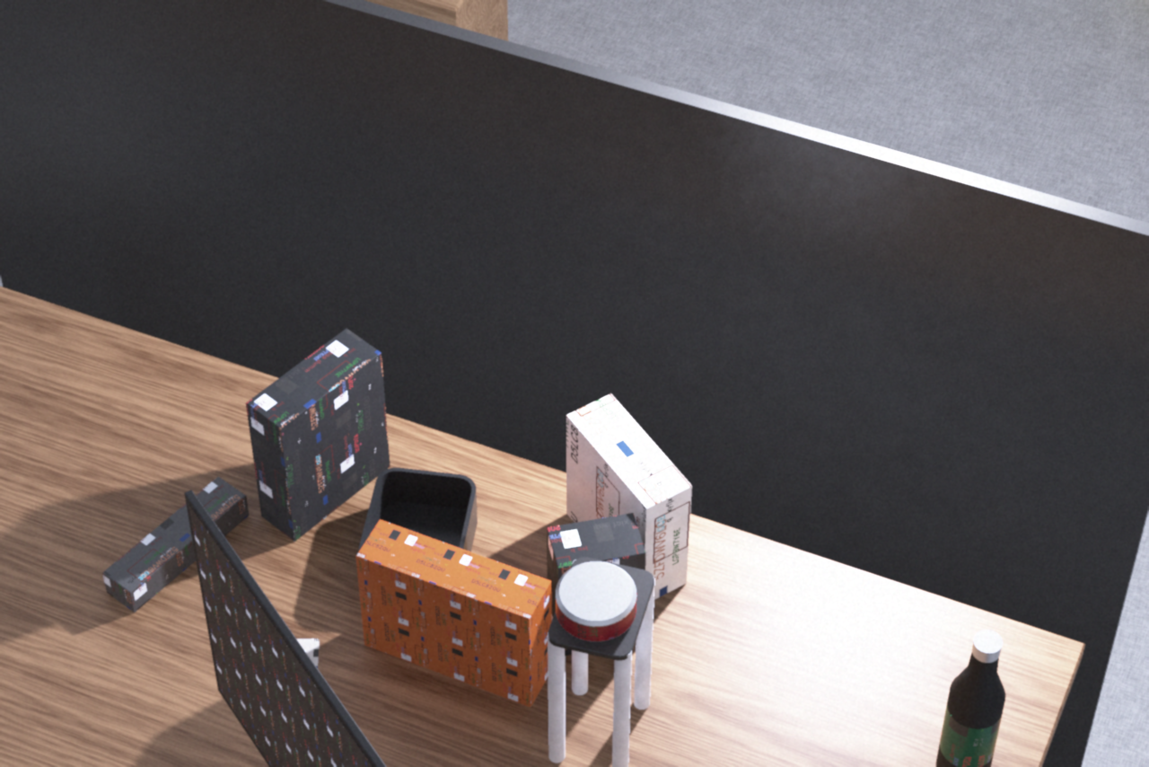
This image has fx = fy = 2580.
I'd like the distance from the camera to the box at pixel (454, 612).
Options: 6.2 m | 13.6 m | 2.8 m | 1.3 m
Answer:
2.8 m
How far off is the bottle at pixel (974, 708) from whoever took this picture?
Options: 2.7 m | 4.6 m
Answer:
2.7 m
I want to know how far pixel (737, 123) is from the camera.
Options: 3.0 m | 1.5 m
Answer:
3.0 m
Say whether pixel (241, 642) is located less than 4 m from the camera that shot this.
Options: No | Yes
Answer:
Yes
